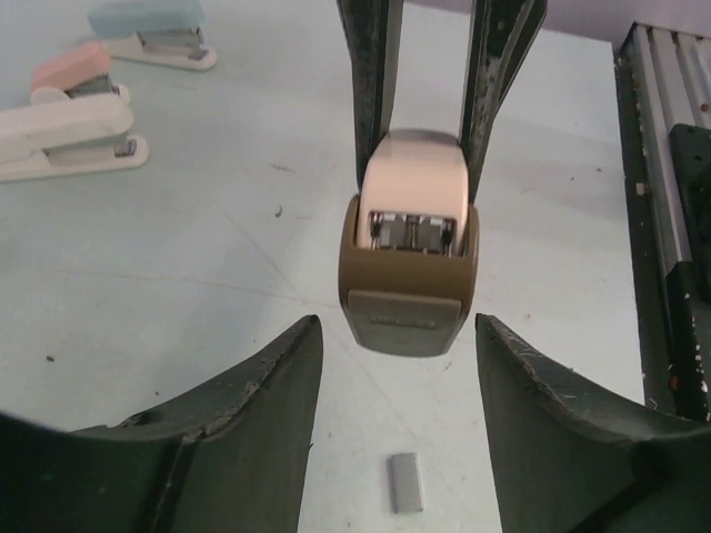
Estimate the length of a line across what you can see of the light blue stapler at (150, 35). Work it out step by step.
True span ≈ 9.3 cm
Opposite edges: (97, 35), (201, 35)
Apparent span = 201 - 97 = 104 px
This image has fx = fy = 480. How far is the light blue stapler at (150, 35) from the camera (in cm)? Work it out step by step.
Depth = focal length × true span / apparent span = 480 × 9.3 / 104 = 42.9 cm
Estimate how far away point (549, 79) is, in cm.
47.9
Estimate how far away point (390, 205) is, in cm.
9.8
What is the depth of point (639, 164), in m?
0.433
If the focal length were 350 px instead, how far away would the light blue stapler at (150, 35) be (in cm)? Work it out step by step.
Depth = focal length × true span / apparent span = 350 × 9.3 / 104 = 31.3 cm
